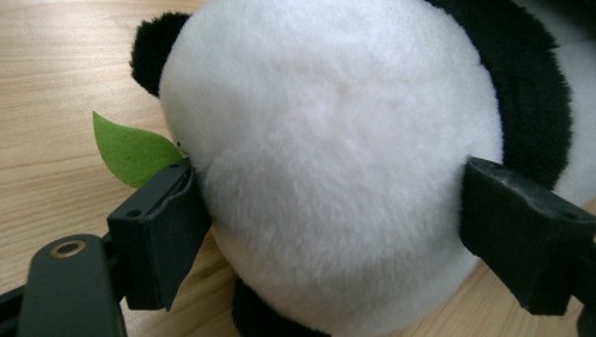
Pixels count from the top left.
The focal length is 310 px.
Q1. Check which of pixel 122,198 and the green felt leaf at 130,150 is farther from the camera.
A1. Pixel 122,198.

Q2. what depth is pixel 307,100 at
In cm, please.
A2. About 7.9 cm.

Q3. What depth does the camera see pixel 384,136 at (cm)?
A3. About 7.9 cm.

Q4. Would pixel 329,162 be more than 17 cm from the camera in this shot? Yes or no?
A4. No.

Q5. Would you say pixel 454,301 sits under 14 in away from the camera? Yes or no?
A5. Yes.

